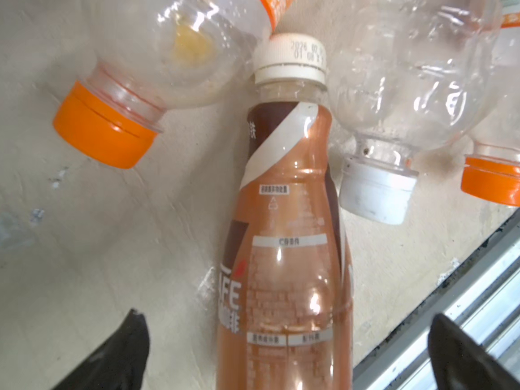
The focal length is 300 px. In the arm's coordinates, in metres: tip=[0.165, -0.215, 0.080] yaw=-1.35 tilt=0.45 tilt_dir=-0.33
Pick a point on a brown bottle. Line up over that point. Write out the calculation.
Brown bottle: at (284, 267)
Going straight down, the gripper lands at: (284, 307)
Error right in the picture: about 0.001 m
Error up in the picture: about 0.011 m
Picture right, in the arm's axes = (cos(yaw), sin(yaw)) = (cos(-1.35), sin(-1.35)) = (0.219, -0.976)
Picture up, in the arm's axes = (-sin(yaw), cos(yaw)) = (0.976, 0.219)
Move = error right * picture right + error up * picture up = 0.001 * (0.219, -0.976) + 0.011 * (0.976, 0.219) = (0.011, 0.001) m
Goal = tip + move = (0.165, -0.215) + (0.011, 0.001) = (0.176, -0.214) m
Length of the move = sqrt(0.011^2 + 0.001^2) = 0.011 m
Lined up before the move (within 0.02 m)? 0.011 < 0.02, so yes
